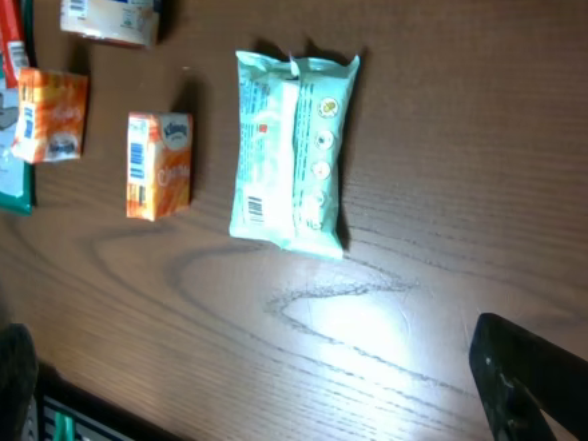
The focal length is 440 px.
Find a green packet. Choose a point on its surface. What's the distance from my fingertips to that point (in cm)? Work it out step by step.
Where the fingertips would meet: pixel (243, 358), depth ≈ 9.5 cm
Green packet: pixel (294, 92), depth ≈ 26.6 cm
Forward = object depth - fingertip depth = 26.6 - 9.5 = 17.1 cm
Right of the fingertips ≈ 3.1 cm
Down from the fingertips ≈ -10.0 cm
Total distance = sqrt(forward^2 + right^2 + down^2) = sqrt(17.1^2 + 3.1^2 + (-10.0)^2) = 20.1 cm
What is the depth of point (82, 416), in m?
0.427
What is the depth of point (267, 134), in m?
0.279
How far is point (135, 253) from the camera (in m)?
0.384
